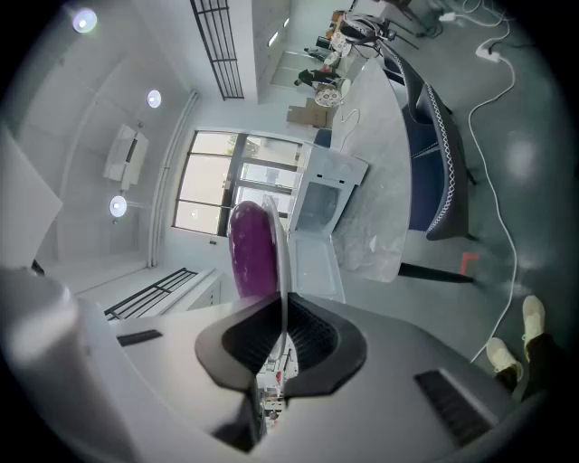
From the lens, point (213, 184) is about 381 cm away.
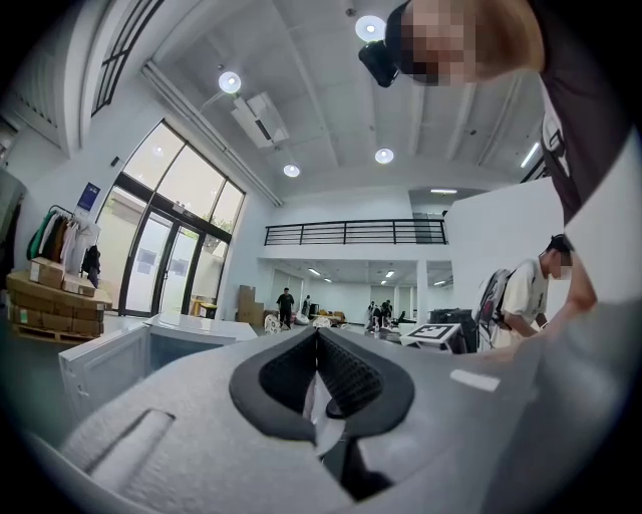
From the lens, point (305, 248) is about 466 cm away.
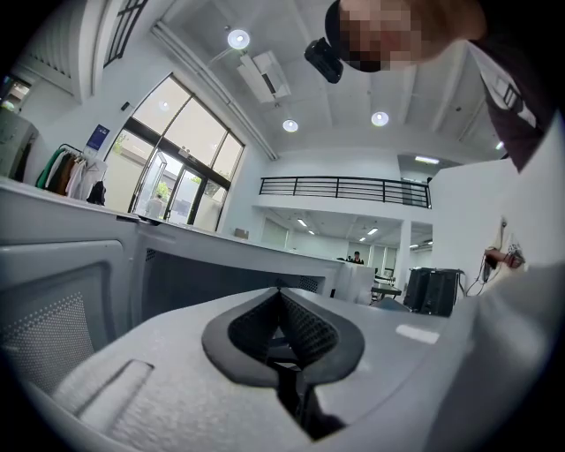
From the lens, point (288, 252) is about 19 cm away.
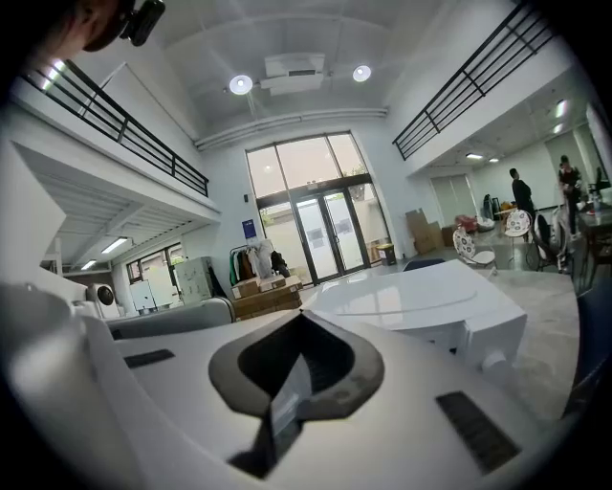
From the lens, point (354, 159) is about 388 cm away.
